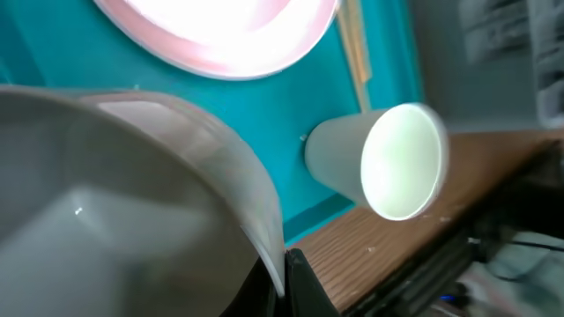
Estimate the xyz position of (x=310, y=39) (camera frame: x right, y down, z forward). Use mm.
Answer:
(21, -91, 215)

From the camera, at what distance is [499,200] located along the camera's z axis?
0.355m

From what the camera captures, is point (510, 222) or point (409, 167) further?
point (510, 222)

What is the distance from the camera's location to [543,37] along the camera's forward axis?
0.214 metres

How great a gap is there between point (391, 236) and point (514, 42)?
0.205 meters

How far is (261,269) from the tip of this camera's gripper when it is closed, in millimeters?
23

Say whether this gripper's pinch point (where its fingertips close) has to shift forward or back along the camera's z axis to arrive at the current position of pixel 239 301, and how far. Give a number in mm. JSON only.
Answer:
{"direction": "back", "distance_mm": 36}

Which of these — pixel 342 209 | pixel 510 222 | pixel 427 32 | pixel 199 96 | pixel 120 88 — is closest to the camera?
pixel 120 88

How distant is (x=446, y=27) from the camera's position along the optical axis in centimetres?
26.4

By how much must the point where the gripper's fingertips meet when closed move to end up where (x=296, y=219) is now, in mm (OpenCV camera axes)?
(13, 18, 152)

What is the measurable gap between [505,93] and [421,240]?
17.5 centimetres

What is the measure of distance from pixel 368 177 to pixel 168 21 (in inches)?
6.31

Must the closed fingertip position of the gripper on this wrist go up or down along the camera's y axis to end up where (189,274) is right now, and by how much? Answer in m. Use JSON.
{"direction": "down", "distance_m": 0.022}

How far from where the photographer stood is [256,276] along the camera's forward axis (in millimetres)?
70

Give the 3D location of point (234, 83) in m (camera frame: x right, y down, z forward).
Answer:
(-0.036, -0.057, 0.213)

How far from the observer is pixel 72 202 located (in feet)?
0.415

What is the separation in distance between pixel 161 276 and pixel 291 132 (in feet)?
0.472

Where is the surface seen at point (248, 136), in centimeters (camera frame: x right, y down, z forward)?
(-2.6, -1.8, 22.2)

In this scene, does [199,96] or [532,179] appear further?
[532,179]

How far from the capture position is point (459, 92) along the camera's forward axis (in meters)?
0.280

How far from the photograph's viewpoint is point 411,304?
31.0 centimetres

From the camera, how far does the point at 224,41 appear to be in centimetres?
19.7

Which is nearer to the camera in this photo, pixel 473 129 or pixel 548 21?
pixel 548 21

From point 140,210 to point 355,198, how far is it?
0.414 feet

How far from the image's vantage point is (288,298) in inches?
2.63

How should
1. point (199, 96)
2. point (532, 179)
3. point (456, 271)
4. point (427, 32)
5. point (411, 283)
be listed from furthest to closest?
point (532, 179) > point (456, 271) > point (411, 283) > point (427, 32) > point (199, 96)

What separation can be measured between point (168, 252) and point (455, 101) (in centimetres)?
29.3
